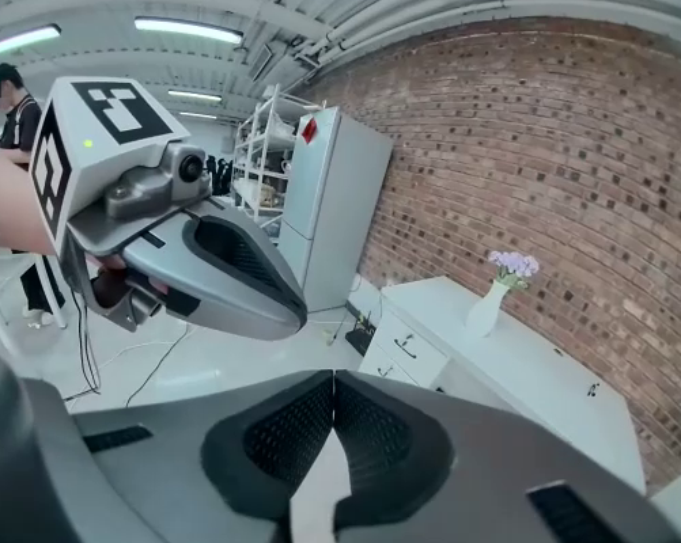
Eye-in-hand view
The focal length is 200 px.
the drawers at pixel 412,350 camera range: 2.5 ft.
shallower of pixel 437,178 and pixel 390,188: Pixel 437,178.
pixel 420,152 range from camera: 4.3 ft.
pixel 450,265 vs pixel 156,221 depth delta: 3.7 ft.
